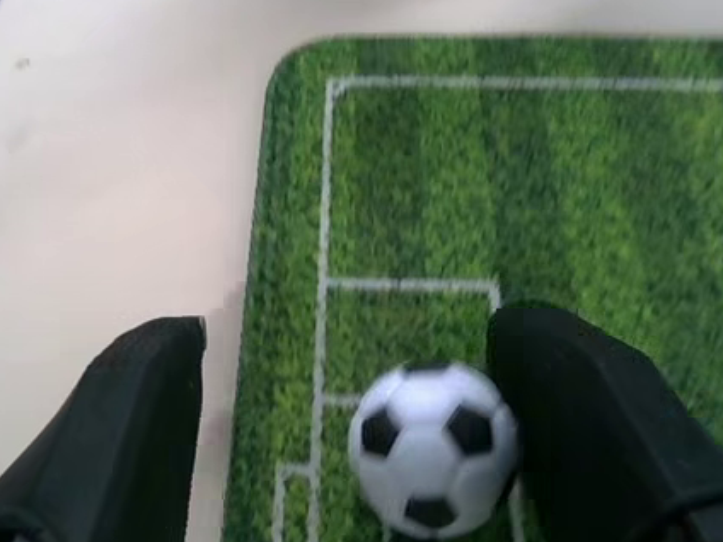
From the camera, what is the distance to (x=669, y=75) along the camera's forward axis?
0.461 ft

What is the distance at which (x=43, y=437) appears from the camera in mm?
67

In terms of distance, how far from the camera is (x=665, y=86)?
13.9 centimetres

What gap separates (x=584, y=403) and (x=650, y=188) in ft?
0.21

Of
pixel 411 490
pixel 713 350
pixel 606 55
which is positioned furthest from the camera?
pixel 606 55

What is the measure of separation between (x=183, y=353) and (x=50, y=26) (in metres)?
0.11

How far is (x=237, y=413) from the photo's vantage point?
4.08 inches

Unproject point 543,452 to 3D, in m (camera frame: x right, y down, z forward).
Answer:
(0.023, 0.023, 0.086)

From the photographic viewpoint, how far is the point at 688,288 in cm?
11.6

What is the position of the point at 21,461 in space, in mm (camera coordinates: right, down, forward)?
(-33, 19, 64)

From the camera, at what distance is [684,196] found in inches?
4.94

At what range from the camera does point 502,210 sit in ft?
0.40

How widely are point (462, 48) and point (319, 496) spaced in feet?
0.32

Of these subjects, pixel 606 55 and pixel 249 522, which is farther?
pixel 606 55

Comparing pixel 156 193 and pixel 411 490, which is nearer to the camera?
pixel 411 490

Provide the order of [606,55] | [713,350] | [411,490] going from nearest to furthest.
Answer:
[411,490]
[713,350]
[606,55]

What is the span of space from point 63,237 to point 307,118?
5.2 centimetres

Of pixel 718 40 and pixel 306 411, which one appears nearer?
pixel 306 411

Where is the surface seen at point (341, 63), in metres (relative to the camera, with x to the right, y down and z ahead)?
(-0.004, -0.044, 0.142)

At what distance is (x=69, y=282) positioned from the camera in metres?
0.12

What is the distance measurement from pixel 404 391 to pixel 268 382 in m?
0.03

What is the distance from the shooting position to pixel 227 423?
0.10 meters

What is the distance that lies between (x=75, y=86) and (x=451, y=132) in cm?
8.3
